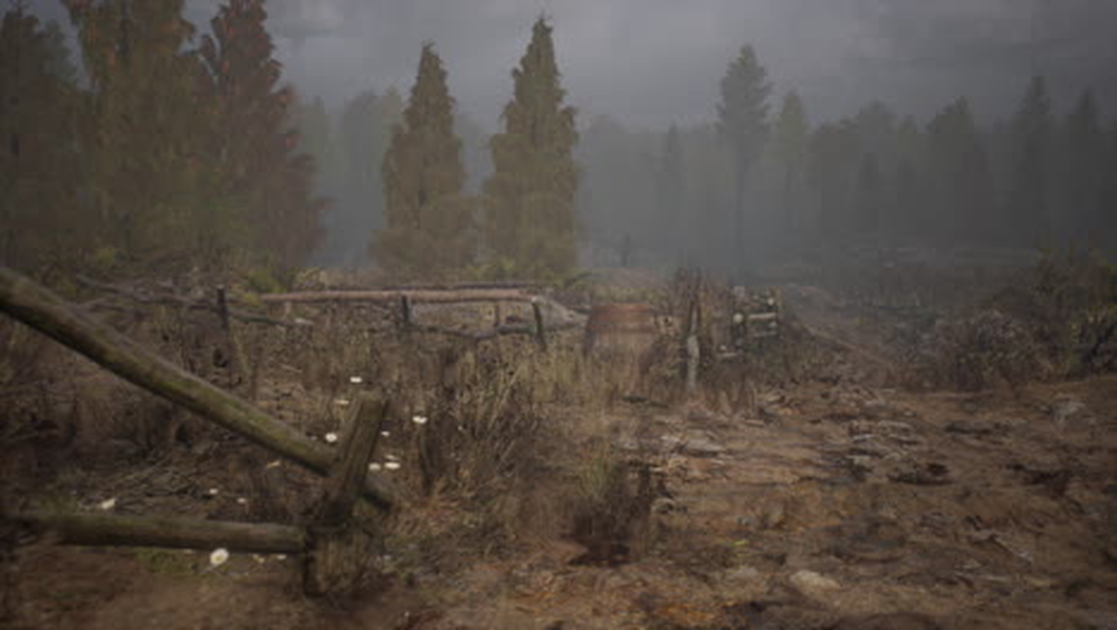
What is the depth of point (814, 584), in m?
3.154
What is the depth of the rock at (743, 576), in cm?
327.9
